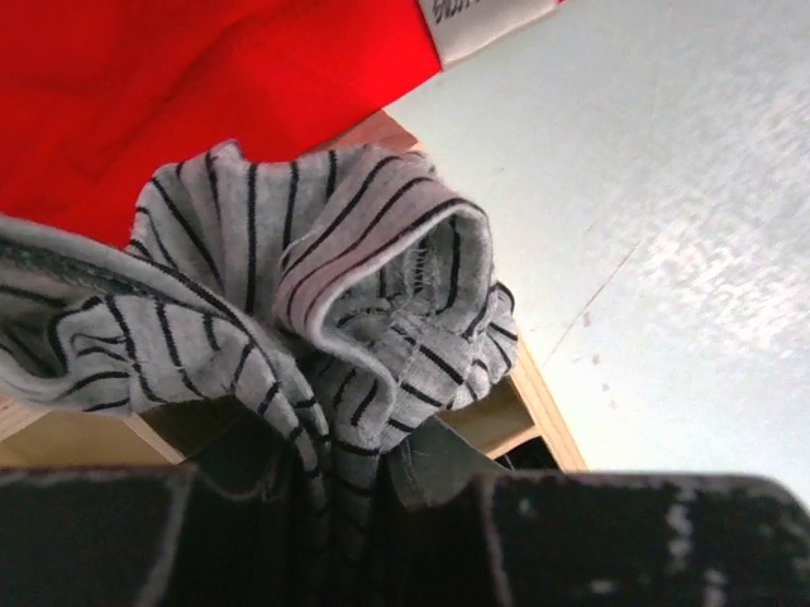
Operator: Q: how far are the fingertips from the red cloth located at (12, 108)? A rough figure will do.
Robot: 4 inches
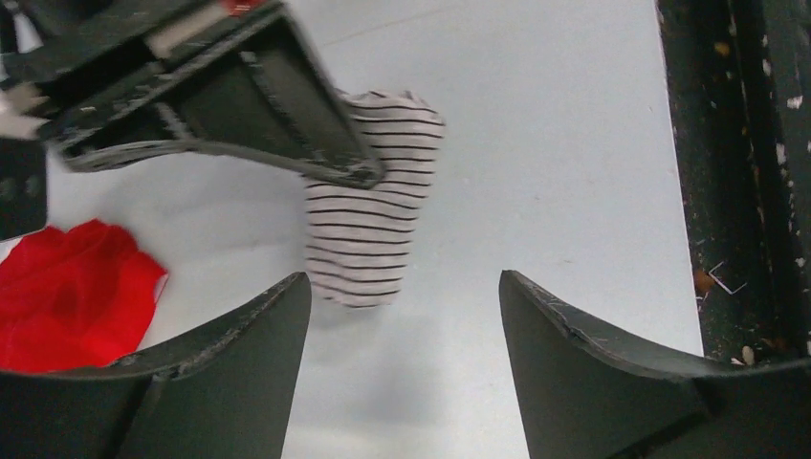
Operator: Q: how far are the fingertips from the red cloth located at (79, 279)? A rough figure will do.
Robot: 11 inches
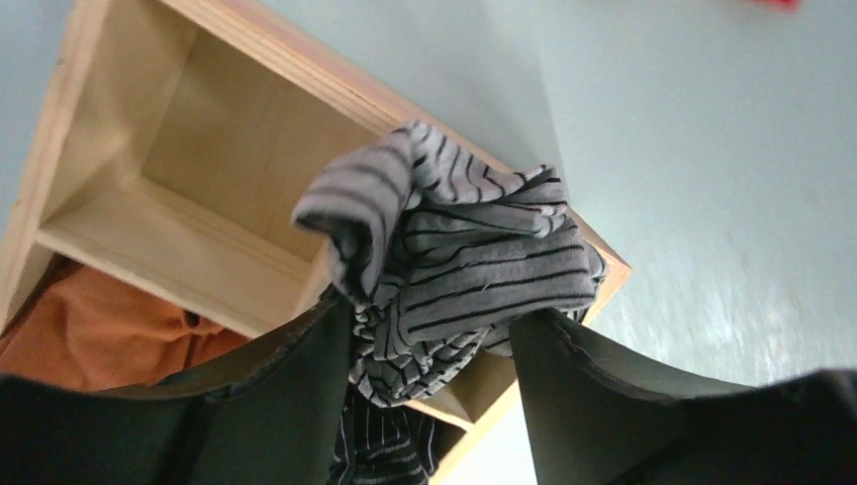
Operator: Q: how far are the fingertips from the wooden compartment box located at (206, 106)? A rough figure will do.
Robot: 4 inches
